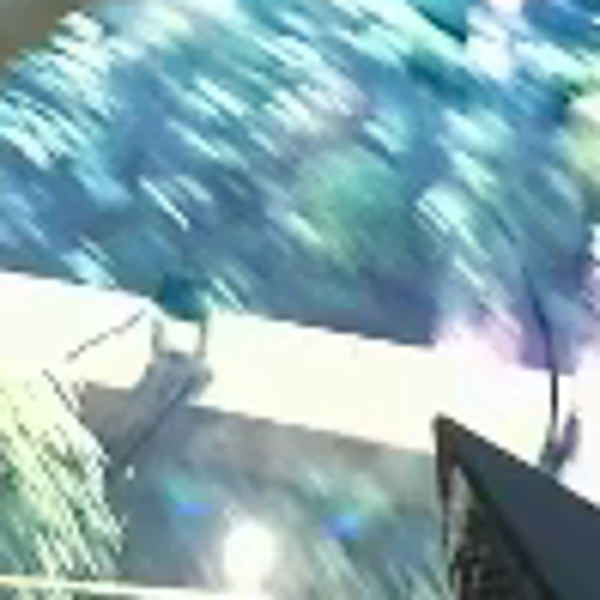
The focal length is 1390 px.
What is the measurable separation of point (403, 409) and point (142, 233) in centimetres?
8.1

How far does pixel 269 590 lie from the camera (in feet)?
1.25

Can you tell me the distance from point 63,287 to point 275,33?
89 mm

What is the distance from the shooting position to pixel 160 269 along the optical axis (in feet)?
1.18

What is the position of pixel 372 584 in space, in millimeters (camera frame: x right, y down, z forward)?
(19, 76, 375)

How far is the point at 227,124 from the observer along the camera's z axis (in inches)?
13.68

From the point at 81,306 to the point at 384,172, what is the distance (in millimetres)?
89

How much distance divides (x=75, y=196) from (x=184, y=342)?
0.05 metres

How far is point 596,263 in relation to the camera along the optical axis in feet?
1.12

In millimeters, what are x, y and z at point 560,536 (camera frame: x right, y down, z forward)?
(24, 22, 132)

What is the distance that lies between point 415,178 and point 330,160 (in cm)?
2.1

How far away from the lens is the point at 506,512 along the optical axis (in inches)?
5.44

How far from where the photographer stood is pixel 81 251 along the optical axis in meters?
0.36

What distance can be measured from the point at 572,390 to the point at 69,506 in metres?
0.14

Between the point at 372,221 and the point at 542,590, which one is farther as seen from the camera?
the point at 372,221

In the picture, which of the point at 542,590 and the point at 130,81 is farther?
the point at 130,81

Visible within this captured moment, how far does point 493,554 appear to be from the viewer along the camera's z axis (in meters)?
0.14

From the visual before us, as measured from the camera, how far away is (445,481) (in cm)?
15.9

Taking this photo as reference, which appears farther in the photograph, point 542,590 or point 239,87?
point 239,87

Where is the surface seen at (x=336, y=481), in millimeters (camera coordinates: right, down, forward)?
(9, 48, 369)

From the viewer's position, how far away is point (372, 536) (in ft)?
1.22
